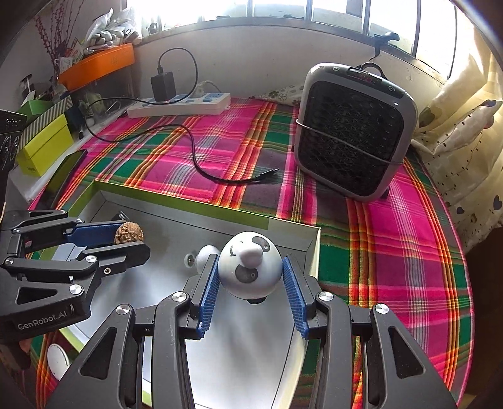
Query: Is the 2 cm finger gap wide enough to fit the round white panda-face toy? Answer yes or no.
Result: No.
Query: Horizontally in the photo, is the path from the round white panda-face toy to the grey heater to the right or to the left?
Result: Right.
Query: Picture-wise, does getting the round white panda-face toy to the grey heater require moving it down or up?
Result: Up.
